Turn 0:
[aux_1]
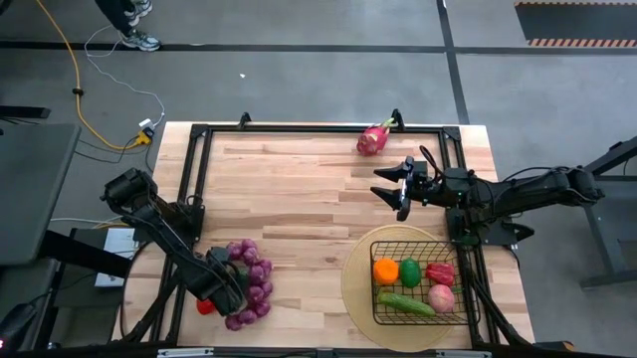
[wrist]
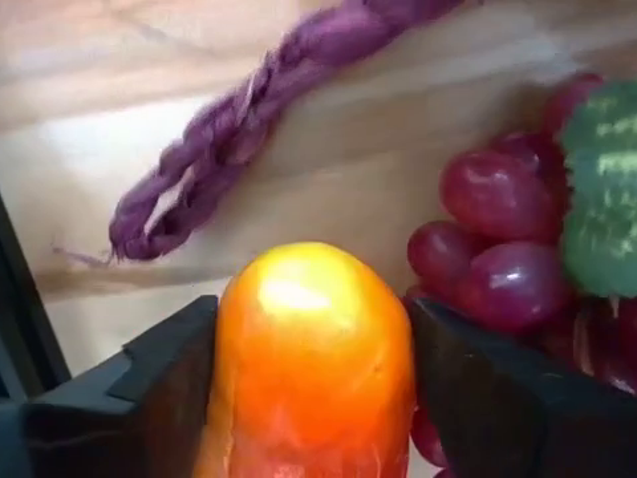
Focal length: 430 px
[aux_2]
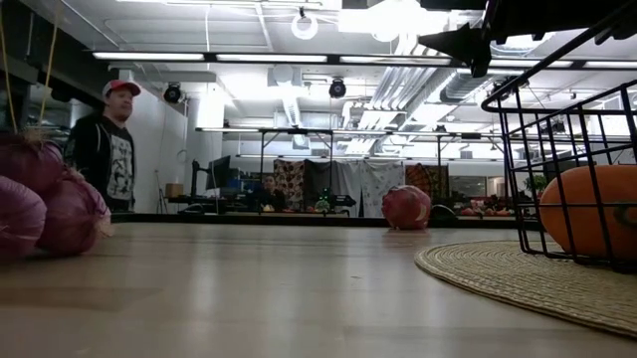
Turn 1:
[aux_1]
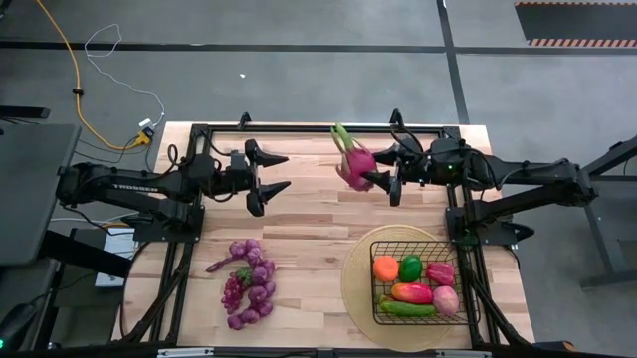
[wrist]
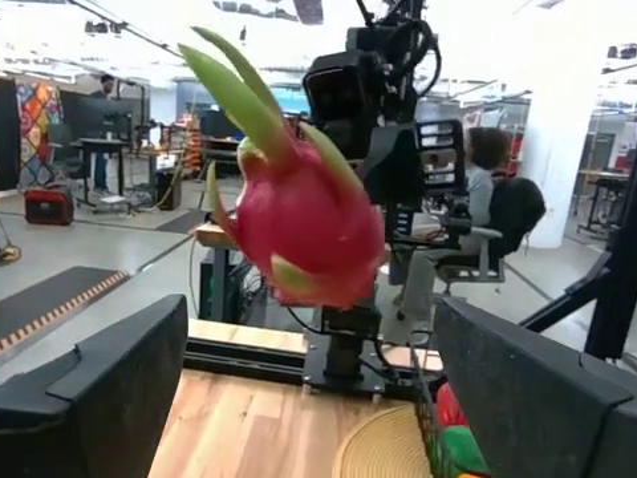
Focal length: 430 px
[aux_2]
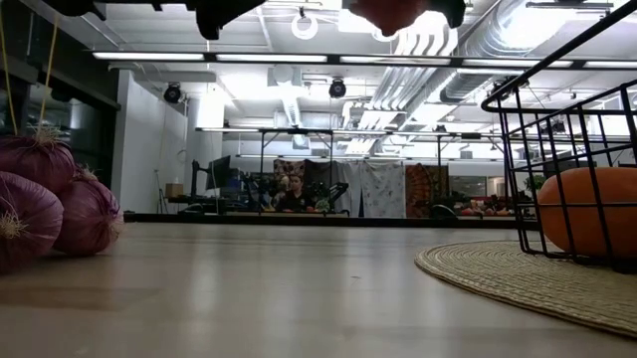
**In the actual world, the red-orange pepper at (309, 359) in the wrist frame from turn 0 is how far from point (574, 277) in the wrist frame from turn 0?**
about 53 mm

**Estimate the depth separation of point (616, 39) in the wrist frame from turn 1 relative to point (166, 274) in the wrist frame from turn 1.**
about 876 mm

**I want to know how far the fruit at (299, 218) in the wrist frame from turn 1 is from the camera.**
about 120 mm

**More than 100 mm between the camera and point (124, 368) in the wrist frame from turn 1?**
no

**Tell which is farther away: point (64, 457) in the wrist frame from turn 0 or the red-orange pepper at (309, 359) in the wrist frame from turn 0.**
the red-orange pepper at (309, 359) in the wrist frame from turn 0

